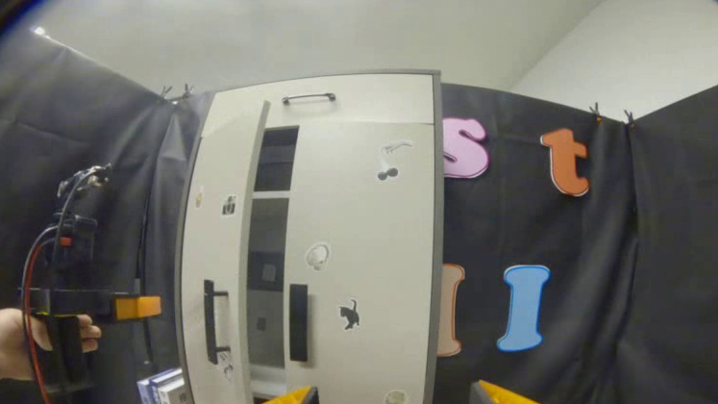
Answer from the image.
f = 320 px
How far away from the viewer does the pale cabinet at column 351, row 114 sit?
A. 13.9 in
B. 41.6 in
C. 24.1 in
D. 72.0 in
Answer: C
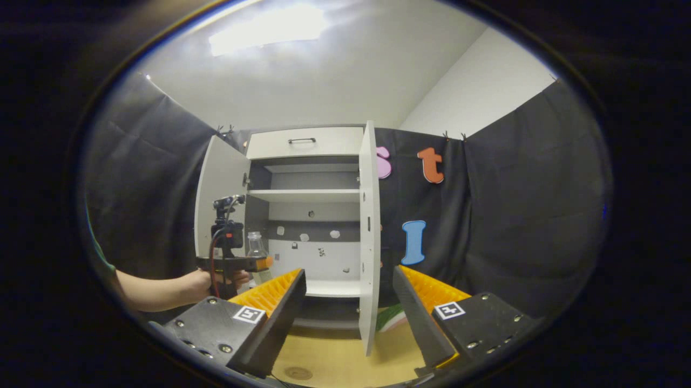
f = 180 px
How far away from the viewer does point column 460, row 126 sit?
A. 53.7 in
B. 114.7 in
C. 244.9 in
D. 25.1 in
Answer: A
